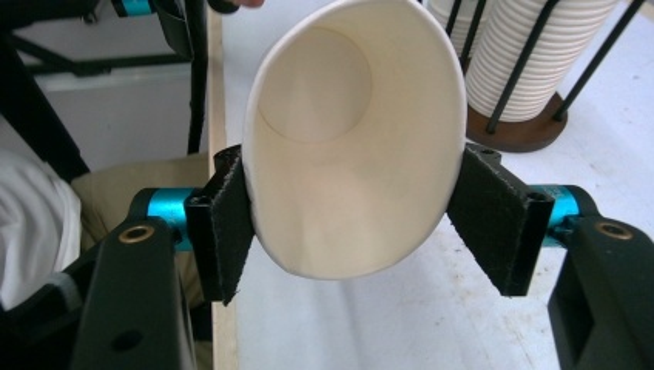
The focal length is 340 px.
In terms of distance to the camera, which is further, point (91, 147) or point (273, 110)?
point (91, 147)

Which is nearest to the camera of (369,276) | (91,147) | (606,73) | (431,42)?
(431,42)

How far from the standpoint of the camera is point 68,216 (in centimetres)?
31.5

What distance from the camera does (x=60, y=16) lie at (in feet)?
1.112

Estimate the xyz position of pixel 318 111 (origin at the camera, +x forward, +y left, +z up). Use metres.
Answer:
(0.145, 0.003, 0.031)

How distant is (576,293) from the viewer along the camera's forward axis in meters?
0.068

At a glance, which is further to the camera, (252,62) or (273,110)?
(252,62)

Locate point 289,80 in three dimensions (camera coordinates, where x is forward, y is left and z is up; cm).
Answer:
(13.0, 1.4, 4.0)

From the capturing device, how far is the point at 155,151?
106.2 cm

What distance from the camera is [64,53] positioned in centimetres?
132.7

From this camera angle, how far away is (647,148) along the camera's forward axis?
285 millimetres

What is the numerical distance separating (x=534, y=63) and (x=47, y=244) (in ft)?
1.361

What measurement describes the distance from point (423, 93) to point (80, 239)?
0.345 metres

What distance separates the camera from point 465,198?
9.8cm

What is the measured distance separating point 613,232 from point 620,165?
0.909 ft

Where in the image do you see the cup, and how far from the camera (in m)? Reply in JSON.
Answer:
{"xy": [350, 147], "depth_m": 0.149}

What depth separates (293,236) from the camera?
109 mm
